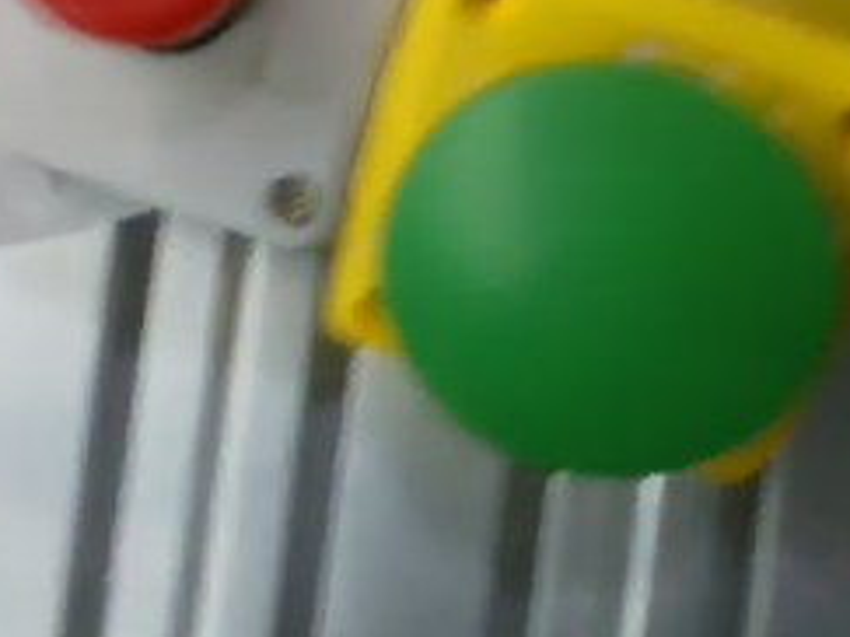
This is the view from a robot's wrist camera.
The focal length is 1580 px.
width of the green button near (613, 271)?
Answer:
The true width of the green button near (613, 271) is 5.7 cm.
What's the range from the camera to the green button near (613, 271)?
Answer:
The distance between the lens and the green button near (613, 271) is 19.9 cm.
